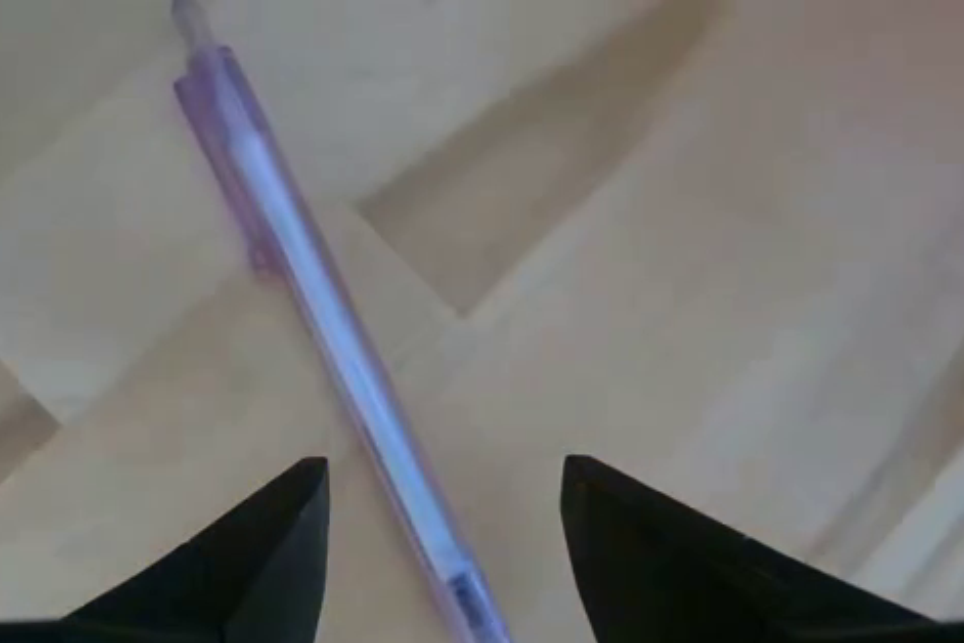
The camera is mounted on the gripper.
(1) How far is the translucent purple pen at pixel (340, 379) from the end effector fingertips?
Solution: 3 centimeters, roughly.
